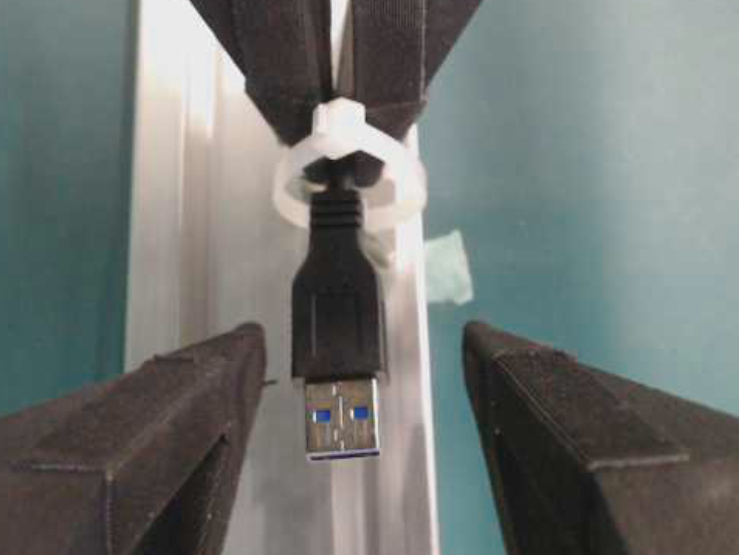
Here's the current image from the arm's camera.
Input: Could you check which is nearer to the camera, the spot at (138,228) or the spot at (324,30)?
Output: The nearer one is the spot at (324,30).
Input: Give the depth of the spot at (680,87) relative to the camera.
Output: It's roughly 233 mm from the lens.
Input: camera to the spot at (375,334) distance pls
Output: It's 144 mm away.
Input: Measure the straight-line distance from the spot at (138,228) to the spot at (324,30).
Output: About 86 mm, straight-line.
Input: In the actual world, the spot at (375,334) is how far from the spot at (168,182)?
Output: Roughly 87 mm in a straight line.
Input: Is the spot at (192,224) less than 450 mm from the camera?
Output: yes
